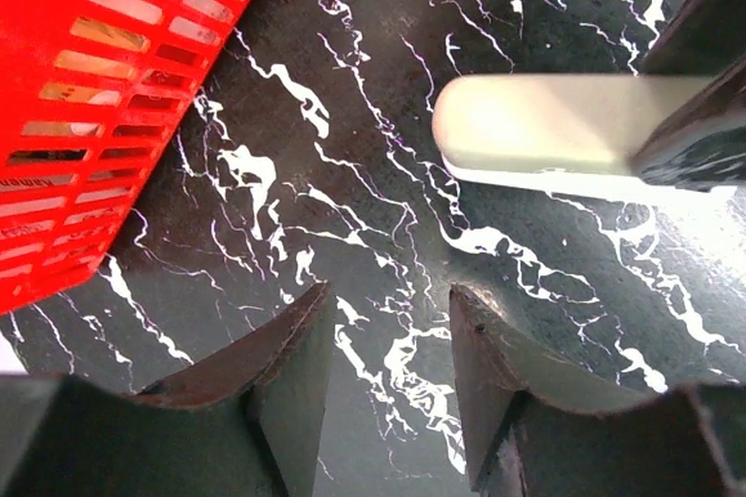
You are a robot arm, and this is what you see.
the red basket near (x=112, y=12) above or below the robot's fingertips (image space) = Above.
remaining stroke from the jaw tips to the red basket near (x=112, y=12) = 4.6 inches.
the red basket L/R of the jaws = Left.
